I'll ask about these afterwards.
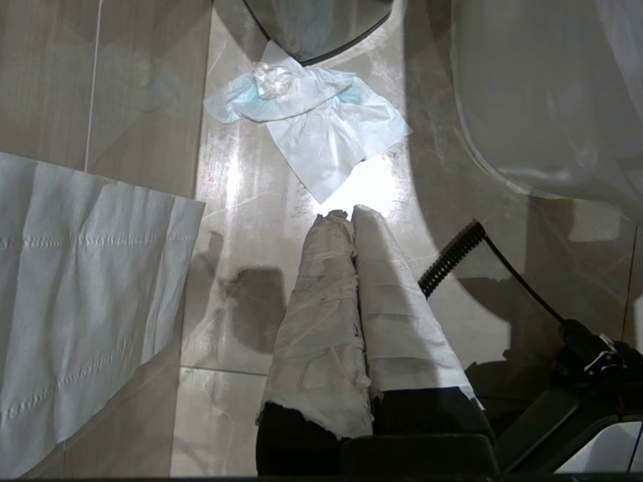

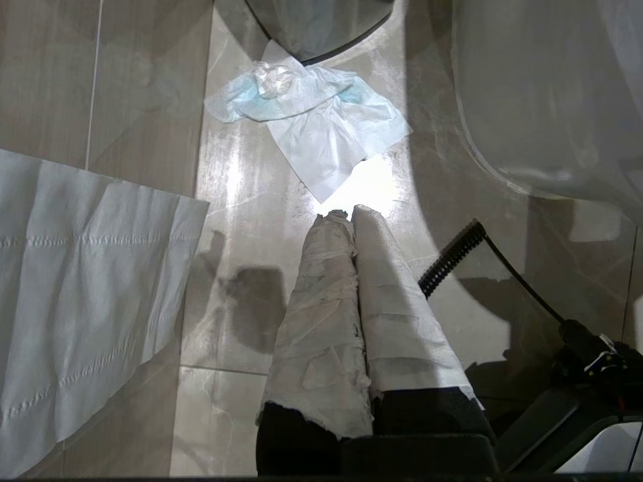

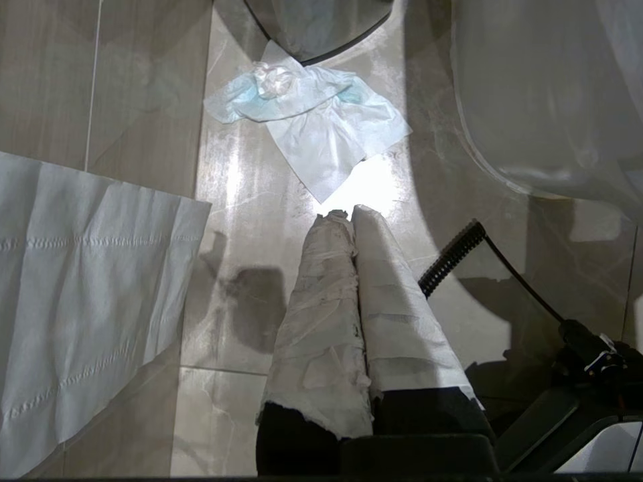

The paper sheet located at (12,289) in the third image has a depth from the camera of 0.118 m.
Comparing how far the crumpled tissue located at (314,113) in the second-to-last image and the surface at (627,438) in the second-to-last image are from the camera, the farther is the crumpled tissue located at (314,113) in the second-to-last image.
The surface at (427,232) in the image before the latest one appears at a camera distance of 0.588 m.
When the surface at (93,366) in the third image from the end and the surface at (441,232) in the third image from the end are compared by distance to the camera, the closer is the surface at (93,366) in the third image from the end.
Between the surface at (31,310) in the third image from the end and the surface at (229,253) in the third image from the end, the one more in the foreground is the surface at (31,310) in the third image from the end.
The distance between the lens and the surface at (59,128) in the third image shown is 0.276 m.
